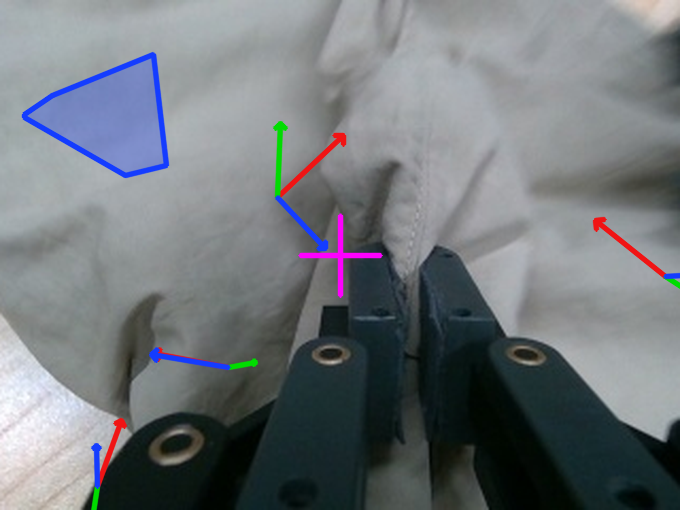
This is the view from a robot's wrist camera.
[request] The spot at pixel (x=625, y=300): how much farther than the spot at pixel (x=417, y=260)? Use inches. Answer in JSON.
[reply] {"answer_in": 1.0}
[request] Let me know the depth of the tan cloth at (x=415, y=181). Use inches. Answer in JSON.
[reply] {"answer_in": 4.5}
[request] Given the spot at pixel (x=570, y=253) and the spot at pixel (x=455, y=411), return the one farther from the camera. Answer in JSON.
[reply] {"answer": "spot at pixel (x=570, y=253)"}
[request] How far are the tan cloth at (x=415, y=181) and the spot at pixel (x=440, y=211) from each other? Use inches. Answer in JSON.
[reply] {"answer_in": 0.4}
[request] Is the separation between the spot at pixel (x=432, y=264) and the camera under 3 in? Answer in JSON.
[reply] {"answer": false}
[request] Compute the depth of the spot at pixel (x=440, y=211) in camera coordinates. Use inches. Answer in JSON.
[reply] {"answer_in": 4.7}
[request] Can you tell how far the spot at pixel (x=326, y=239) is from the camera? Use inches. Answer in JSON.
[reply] {"answer_in": 5.3}
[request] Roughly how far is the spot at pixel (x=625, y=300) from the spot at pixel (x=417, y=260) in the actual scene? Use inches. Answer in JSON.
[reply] {"answer_in": 2.8}
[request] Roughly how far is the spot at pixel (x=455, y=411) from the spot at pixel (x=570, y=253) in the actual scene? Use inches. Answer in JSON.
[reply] {"answer_in": 3.2}
